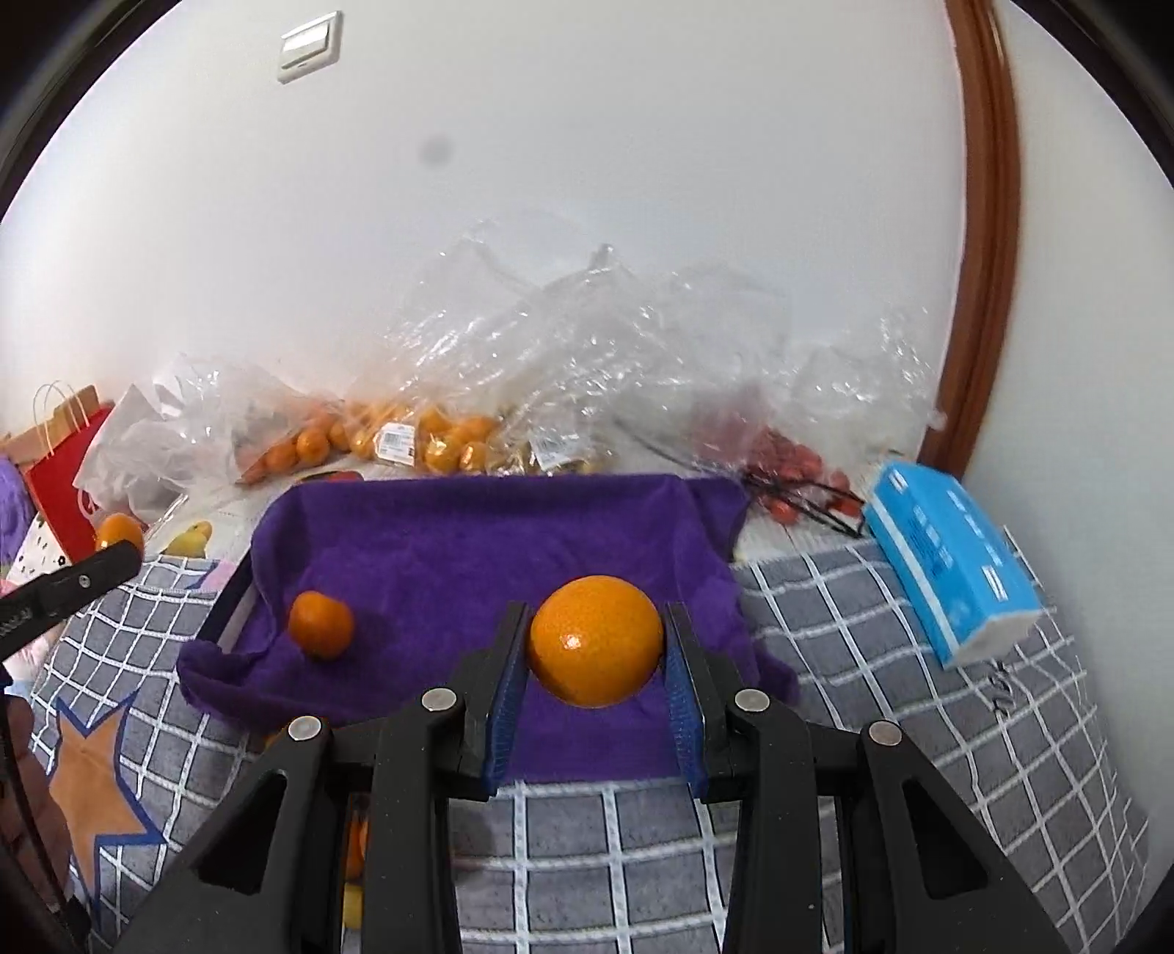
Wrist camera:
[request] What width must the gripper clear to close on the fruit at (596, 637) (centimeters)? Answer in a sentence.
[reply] The fruit at (596, 637) is approximately 3.2 cm in width.
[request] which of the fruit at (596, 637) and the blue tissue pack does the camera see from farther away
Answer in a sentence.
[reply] Of the fruit at (596, 637) and the blue tissue pack, the one sitting further away is the blue tissue pack.
